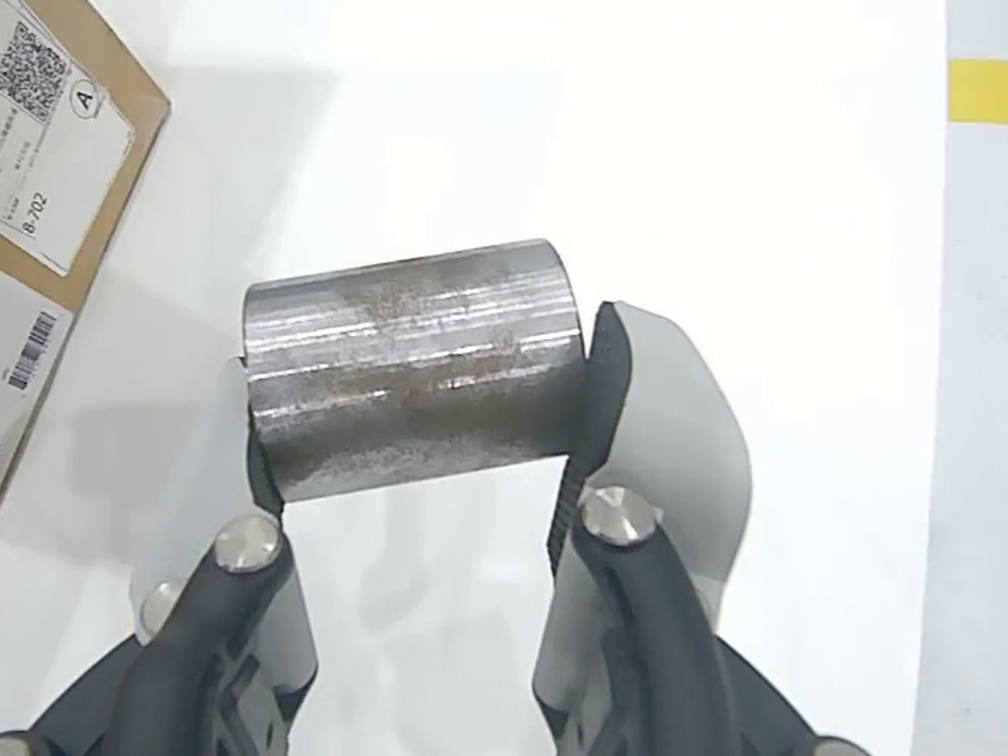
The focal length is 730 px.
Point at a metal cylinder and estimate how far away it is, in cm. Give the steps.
Location: (438, 365)
Edges: (250, 397), (583, 342)
Size in the image = √((583 − 250)² + (397 − 342)²) = 338 px
True size ≈ 4.9 cm
Depth = focal length × true size ÷ size in the image = 730 × 4.9 ÷ 338 = 10.6 cm
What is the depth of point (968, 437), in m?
0.799
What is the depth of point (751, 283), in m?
0.256
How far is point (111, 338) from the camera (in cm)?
30.5
